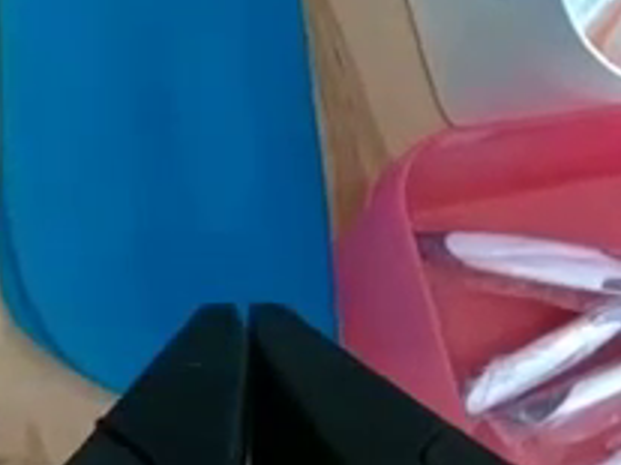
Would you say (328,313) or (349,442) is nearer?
(349,442)

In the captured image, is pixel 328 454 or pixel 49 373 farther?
pixel 49 373

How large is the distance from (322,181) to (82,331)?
0.088m

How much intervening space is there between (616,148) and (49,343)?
0.182m

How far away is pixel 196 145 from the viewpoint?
296 mm

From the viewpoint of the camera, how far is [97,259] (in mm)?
277

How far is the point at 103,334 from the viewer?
0.896 ft

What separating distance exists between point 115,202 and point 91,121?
0.085 feet

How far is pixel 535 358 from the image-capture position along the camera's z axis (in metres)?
0.309

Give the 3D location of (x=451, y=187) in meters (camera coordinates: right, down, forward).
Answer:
(0.041, -0.014, 0.304)

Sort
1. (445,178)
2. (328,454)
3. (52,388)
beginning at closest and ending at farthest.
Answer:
(328,454) < (52,388) < (445,178)

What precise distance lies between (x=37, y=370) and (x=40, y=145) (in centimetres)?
6.5

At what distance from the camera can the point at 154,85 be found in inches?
11.64

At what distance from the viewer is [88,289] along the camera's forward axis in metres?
0.275

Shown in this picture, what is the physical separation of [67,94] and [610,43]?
6.38 inches

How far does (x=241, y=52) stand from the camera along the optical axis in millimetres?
308

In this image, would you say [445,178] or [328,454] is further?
[445,178]

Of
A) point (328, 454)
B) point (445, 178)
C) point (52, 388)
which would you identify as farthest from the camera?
point (445, 178)

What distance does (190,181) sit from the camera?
0.293 meters

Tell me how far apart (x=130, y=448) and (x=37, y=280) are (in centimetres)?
20.8

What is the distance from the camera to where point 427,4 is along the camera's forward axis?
0.323 m

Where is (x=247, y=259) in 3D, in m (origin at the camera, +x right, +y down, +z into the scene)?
(-0.020, 0.008, 0.293)

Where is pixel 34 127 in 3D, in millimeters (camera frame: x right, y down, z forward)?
(-81, -31, 280)
